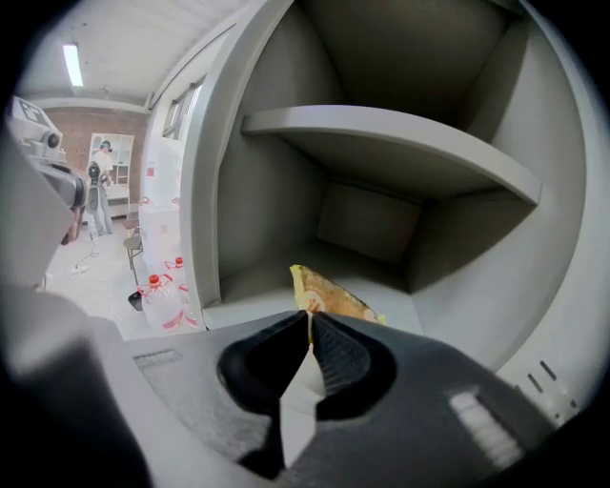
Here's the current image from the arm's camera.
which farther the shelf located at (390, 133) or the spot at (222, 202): The spot at (222, 202)
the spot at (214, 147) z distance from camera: 9 centimetres
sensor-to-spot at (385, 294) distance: 24 centimetres
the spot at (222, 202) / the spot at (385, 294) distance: 30 centimetres
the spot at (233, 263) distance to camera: 19 centimetres
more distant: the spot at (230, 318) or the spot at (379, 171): The spot at (379, 171)
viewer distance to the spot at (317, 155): 25 centimetres
